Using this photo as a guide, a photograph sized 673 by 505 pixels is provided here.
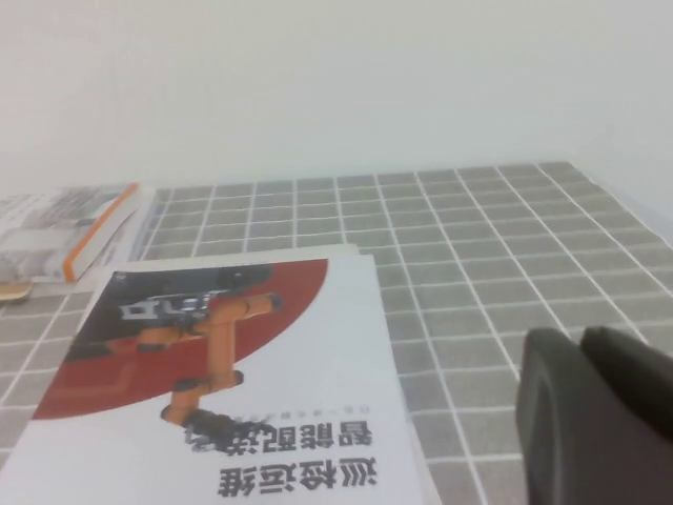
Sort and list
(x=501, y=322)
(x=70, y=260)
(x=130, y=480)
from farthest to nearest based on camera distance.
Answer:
(x=70, y=260), (x=501, y=322), (x=130, y=480)

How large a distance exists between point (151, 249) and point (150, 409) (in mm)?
270

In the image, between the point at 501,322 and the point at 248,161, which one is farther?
the point at 248,161

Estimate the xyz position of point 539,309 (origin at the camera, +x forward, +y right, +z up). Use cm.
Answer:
(46.5, 15.4, -3.7)

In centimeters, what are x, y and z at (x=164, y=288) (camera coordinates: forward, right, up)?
(47.5, -12.2, -2.2)

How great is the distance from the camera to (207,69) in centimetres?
68.8

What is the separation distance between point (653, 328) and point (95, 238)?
0.445 metres

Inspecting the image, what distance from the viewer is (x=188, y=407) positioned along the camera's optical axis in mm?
355

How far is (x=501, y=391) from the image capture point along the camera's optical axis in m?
0.385

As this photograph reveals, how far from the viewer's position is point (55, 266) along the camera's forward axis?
0.509 m

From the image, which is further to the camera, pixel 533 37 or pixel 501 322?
pixel 533 37

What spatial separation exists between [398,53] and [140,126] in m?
0.296

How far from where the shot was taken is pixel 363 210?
656mm

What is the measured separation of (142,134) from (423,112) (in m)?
0.318

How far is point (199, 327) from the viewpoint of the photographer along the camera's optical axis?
0.425 m

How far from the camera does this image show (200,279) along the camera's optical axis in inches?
19.10

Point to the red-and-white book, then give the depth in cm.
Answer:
[227, 399], 35.9 cm

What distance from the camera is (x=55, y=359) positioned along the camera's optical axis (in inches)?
17.67
